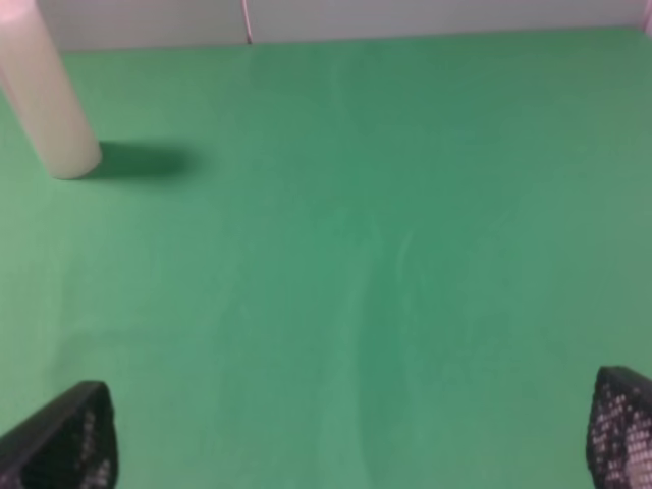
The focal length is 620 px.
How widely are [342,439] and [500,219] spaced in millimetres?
231

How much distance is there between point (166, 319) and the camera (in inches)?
17.37

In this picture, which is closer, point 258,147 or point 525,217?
point 525,217

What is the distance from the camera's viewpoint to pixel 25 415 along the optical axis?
394 mm

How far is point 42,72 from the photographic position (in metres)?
0.472

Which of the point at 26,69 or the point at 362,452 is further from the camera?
the point at 26,69

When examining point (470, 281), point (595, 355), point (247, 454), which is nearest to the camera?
point (247, 454)

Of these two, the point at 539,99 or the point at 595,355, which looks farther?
the point at 539,99

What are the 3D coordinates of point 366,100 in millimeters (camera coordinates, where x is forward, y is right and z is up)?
(619, 38, 145)

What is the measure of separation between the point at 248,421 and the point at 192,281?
121mm

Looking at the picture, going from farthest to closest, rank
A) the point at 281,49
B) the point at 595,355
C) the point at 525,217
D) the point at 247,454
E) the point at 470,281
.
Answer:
the point at 281,49 > the point at 525,217 > the point at 470,281 > the point at 595,355 > the point at 247,454

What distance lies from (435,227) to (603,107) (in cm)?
24.6

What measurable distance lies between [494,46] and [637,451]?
0.650 m

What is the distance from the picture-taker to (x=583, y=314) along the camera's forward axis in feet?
1.470

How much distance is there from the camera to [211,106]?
60.9cm

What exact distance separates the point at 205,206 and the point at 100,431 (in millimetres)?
424

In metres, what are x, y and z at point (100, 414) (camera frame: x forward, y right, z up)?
(0.103, -0.038, -0.028)

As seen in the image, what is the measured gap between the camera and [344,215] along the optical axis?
512 mm

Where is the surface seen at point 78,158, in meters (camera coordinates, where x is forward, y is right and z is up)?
(0.530, -0.211, 0.074)

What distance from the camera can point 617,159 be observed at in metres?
0.562

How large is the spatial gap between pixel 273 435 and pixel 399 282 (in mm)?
148

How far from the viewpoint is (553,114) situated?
60.6 cm

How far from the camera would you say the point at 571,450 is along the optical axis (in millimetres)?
381
